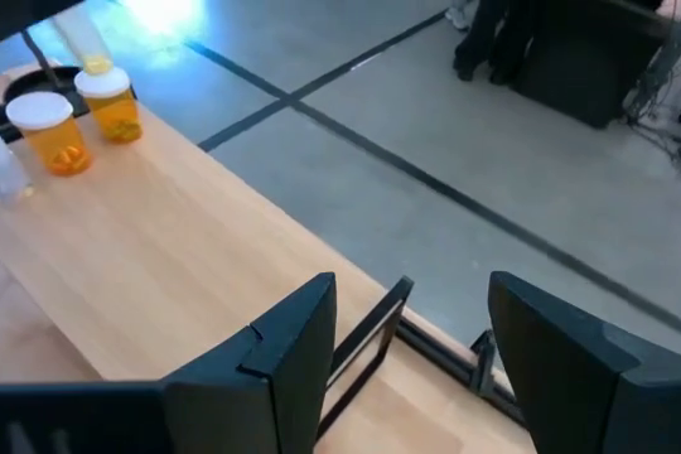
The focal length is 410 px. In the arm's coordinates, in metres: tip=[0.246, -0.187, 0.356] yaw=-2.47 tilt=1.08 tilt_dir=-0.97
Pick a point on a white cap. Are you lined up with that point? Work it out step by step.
White cap: at (39, 109)
Where the gripper would land, going straight down: below the picture
Error right in the picture ≈ -0.295 m
Error up in the picture ≈ 0.251 m
Picture right, in the arm's axes = (cos(yaw), sin(yaw)) = (cos(-2.47), sin(-2.47)) = (-0.783, -0.622)
Picture up, in the arm's axes = (-sin(yaw), cos(yaw)) = (0.622, -0.783)
Move = error right * picture right + error up * picture up = -0.295 * (-0.783, -0.622) + 0.251 * (0.622, -0.783) = (0.387, -0.013) m
Goal = tip + move = (0.246, -0.187) + (0.387, -0.013) = (0.633, -0.200) m
Distance to move = sqrt(0.387^2 + (-0.013)^2) = 0.387 m
Lined up (within 0.02 m)? 0.387 >= 0.02, so no
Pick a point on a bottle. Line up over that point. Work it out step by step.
Bottle: at (5, 180)
Where the gripper would land, going straight down: below the picture
Error right in the picture ≈ -0.315 m
Error up in the picture ≈ 0.200 m
Picture right, in the arm's axes = (cos(yaw), sin(yaw)) = (cos(-2.47), sin(-2.47)) = (-0.783, -0.622)
Picture up, in the arm's axes = (-sin(yaw), cos(yaw)) = (0.622, -0.783)
Move = error right * picture right + error up * picture up = -0.315 * (-0.783, -0.622) + 0.200 * (0.622, -0.783) = (0.371, 0.039) m
Goal = tip + move = (0.246, -0.187) + (0.371, 0.039) = (0.617, -0.148) m
Distance to move = sqrt(0.371^2 + 0.039^2) = 0.373 m
Lined up to begin with (within 0.02 m)? 0.373 >= 0.02, so no
